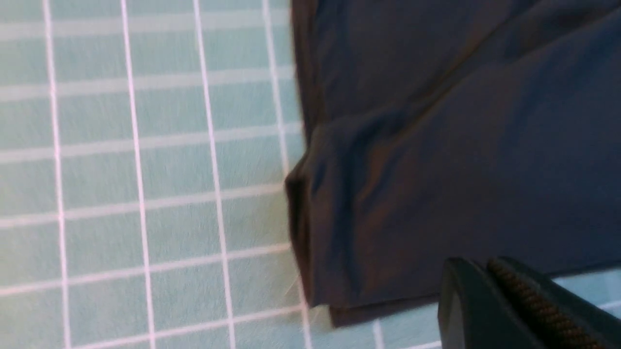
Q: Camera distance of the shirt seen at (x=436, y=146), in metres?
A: 0.318 metres
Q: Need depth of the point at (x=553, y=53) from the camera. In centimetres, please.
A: 33.3 centimetres
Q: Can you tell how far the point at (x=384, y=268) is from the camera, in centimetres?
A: 29.9 centimetres
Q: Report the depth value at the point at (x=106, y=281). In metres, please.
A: 0.274 metres
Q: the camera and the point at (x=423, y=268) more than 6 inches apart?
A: Yep
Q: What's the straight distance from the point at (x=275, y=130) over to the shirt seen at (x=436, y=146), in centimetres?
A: 11.7 centimetres
